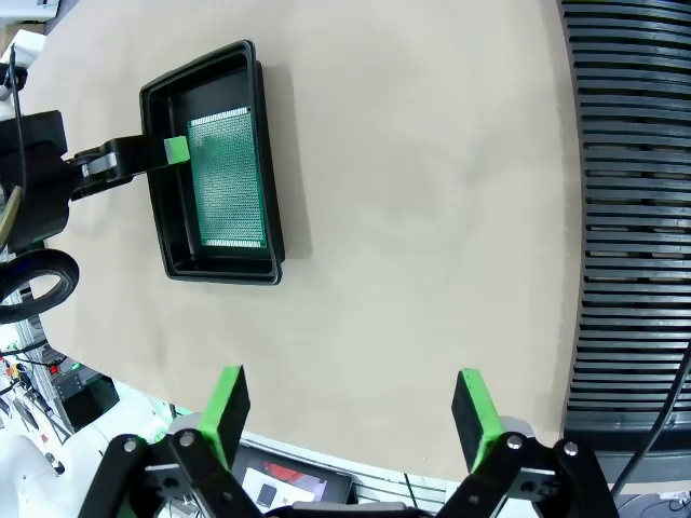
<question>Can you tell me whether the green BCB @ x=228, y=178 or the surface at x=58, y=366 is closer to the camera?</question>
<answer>green BCB @ x=228, y=178</answer>
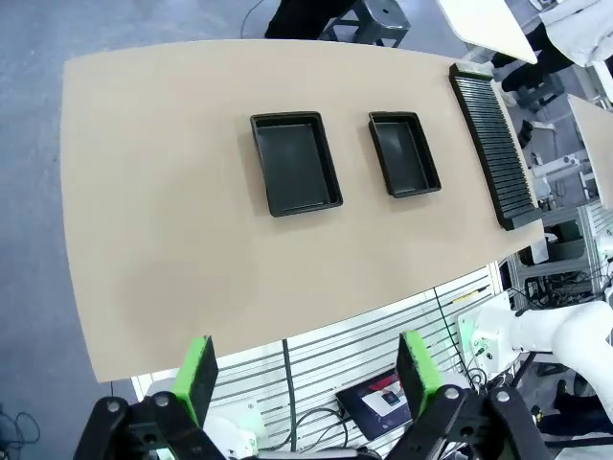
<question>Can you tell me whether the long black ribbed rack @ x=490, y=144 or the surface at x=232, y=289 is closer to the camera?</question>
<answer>surface at x=232, y=289</answer>
